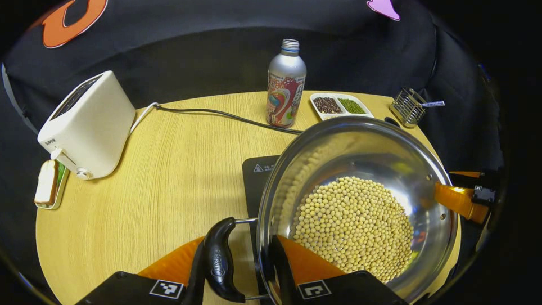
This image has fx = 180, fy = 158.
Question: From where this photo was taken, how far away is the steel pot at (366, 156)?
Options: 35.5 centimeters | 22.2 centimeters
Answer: 22.2 centimeters

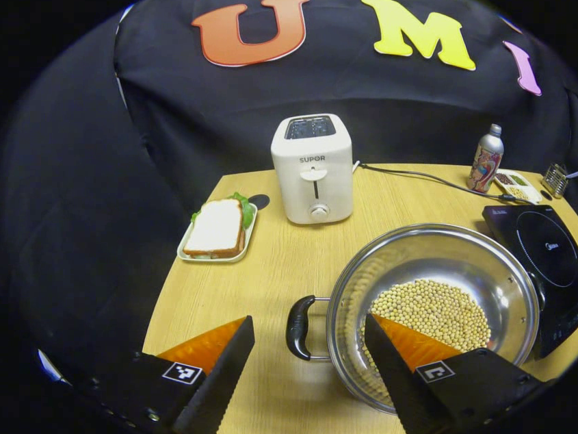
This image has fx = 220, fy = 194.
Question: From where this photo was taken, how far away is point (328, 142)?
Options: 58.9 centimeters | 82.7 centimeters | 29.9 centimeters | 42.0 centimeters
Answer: 29.9 centimeters

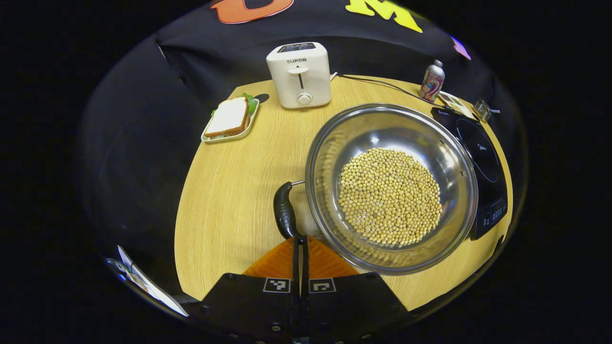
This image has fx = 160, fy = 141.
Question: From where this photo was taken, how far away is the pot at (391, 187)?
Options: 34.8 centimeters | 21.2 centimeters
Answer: 21.2 centimeters

